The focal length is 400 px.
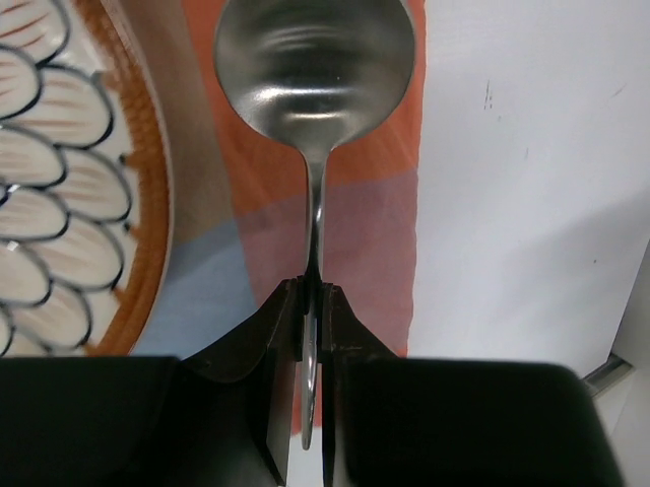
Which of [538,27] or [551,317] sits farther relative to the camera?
[551,317]

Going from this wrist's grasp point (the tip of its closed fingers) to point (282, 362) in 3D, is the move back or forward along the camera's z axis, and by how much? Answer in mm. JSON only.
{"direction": "back", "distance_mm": 58}

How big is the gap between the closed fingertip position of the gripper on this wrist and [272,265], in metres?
0.033

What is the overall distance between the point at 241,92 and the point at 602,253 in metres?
0.358

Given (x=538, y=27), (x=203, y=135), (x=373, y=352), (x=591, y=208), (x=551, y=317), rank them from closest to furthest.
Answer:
1. (x=373, y=352)
2. (x=203, y=135)
3. (x=538, y=27)
4. (x=591, y=208)
5. (x=551, y=317)

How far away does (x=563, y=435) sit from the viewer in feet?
0.100

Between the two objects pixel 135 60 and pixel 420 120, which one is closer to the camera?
pixel 135 60

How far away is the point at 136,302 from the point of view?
126 millimetres

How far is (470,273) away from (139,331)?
20.6 centimetres

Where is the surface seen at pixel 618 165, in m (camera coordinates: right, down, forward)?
(0.221, -0.061, 0.297)

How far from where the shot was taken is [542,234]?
0.286 metres

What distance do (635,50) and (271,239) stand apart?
262mm

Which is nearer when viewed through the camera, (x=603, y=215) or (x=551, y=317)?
(x=603, y=215)

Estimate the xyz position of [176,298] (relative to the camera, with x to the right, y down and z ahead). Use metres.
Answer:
(-0.060, 0.021, 0.159)

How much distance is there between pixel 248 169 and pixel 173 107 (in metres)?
0.035

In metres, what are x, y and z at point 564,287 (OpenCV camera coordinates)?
(0.203, 0.034, 0.335)

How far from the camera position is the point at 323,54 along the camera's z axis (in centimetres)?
10.4

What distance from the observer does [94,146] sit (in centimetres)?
11.5

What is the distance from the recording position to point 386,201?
194mm

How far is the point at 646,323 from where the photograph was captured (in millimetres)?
471

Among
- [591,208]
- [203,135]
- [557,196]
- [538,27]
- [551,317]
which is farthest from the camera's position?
[551,317]

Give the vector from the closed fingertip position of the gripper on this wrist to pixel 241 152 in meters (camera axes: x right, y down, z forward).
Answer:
(-0.025, -0.052, 0.000)

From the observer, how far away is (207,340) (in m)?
0.174

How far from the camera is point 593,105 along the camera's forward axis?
253mm

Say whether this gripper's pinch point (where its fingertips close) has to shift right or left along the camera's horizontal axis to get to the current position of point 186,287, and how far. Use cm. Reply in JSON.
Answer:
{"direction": "left", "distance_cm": 5.0}

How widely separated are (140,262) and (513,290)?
0.266 m

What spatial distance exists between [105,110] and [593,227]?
1.142ft
